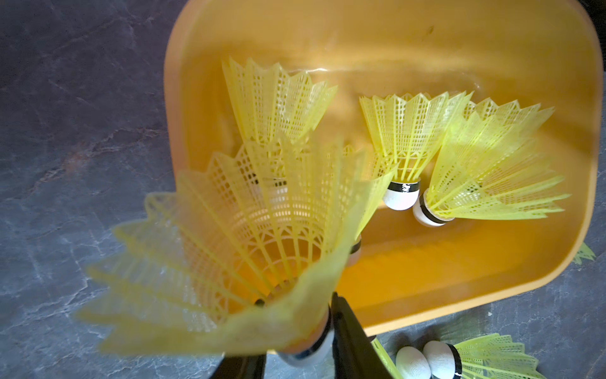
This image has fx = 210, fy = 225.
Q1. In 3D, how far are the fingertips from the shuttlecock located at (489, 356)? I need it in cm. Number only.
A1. 20

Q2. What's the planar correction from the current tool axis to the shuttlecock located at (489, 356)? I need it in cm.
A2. right 16 / down 12

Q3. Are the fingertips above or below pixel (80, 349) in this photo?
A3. above

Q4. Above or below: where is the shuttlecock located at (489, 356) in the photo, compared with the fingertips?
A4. below

